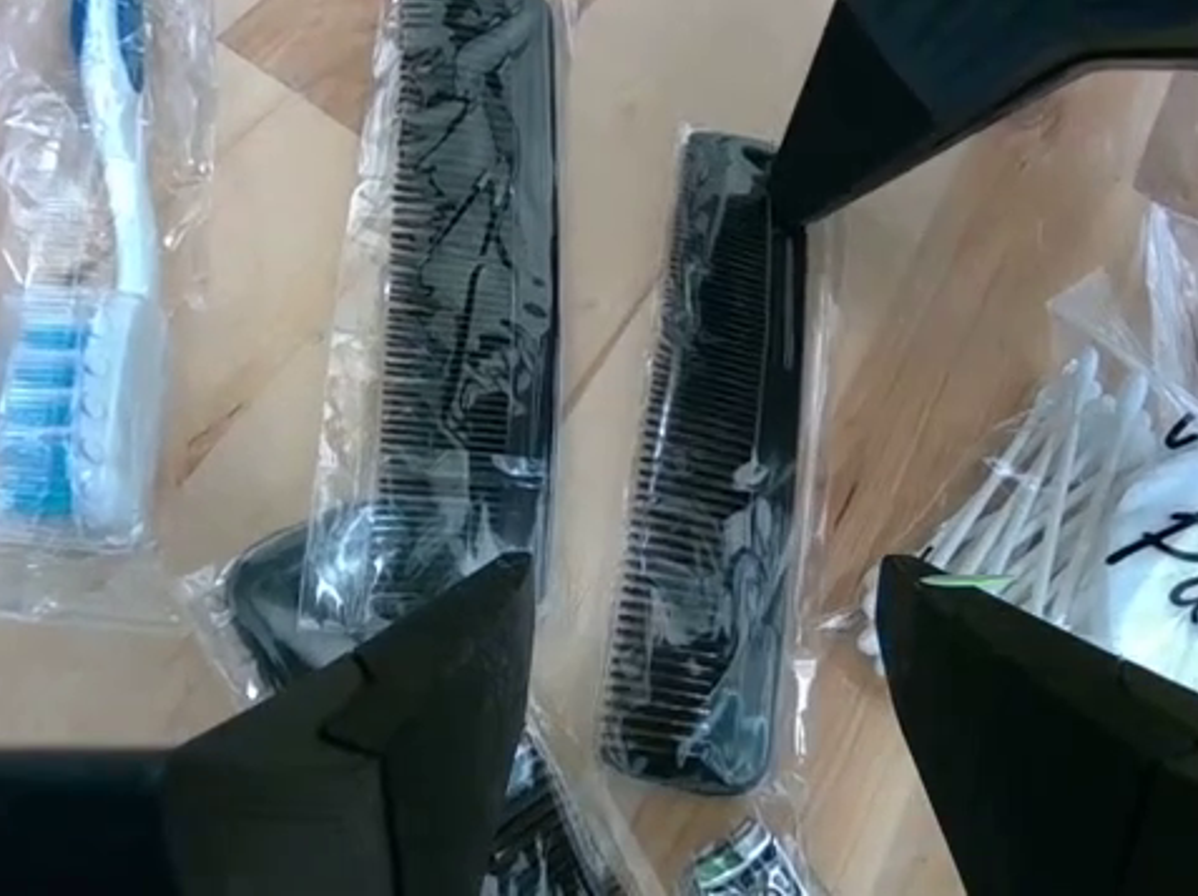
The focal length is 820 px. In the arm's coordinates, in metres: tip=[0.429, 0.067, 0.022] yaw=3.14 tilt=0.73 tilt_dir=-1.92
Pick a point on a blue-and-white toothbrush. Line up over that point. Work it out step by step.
Blue-and-white toothbrush: pixel (74, 435)
Spot straight below the gripper: (633, 613)
Gap right in the image: about -0.087 m
Gap up in the image: about 0.021 m
Image right, in the arm's axes = (cos(yaw), sin(yaw)) = (cos(3.14), sin(3.14)) = (-1.000, 0.002)
Image up, in the arm's axes = (-sin(yaw), cos(yaw)) = (-0.002, -1.000)
Move = gap right * image right + gap up * image up = -0.087 * (-1.000, 0.002) + 0.021 * (-0.002, -1.000) = (0.087, -0.021) m
Goal = tip + move = (0.429, 0.067) + (0.087, -0.021) = (0.516, 0.046) m
Distance to move = sqrt(0.087^2 + (-0.021)^2) = 0.089 m
Lined up already (within 0.02 m)? 0.089 >= 0.02, so no
